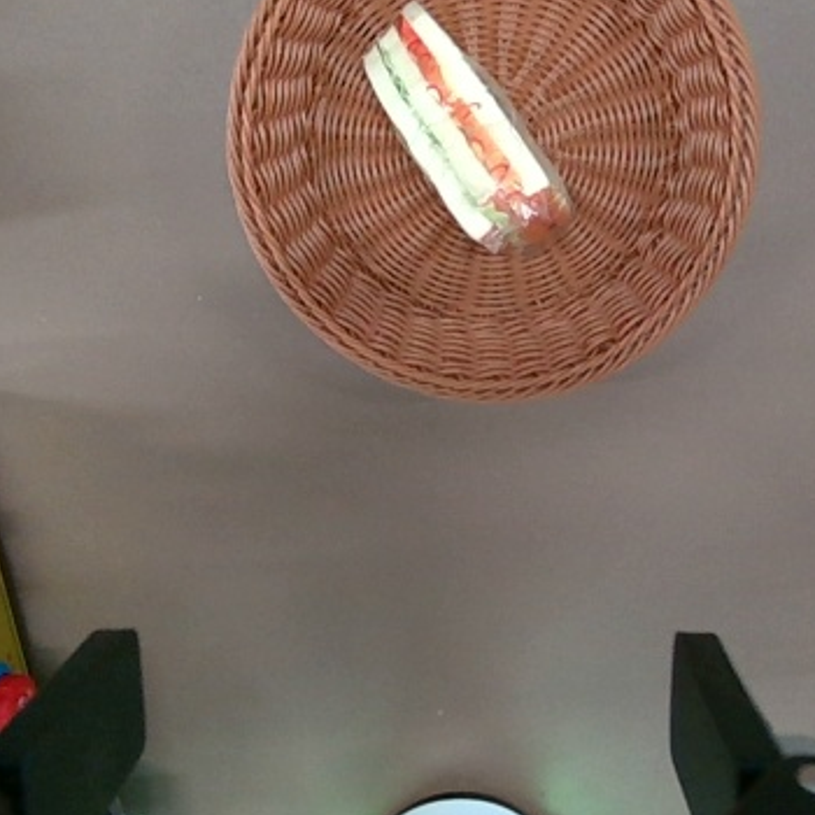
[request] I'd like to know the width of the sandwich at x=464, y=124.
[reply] 2.2 in
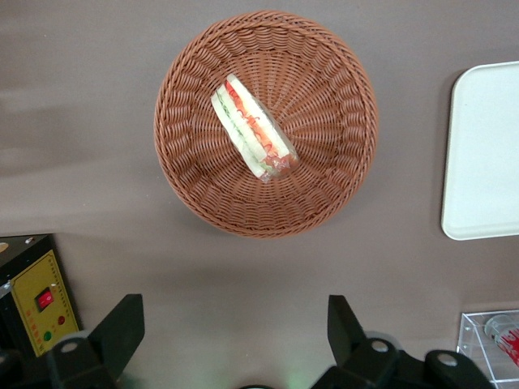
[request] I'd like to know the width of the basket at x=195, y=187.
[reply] 11.4 in
